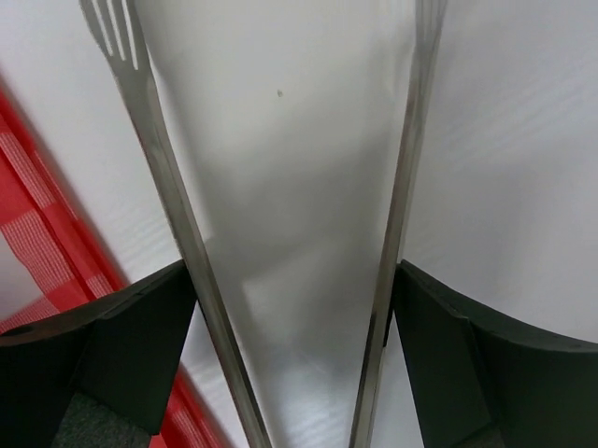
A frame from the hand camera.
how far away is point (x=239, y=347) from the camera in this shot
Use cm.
15.3 cm
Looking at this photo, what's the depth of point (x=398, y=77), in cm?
14.6 cm
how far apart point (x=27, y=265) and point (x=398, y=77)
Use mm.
165 mm
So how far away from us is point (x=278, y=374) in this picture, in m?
0.154 m
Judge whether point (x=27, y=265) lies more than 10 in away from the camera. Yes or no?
no
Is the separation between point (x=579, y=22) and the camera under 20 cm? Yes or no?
yes
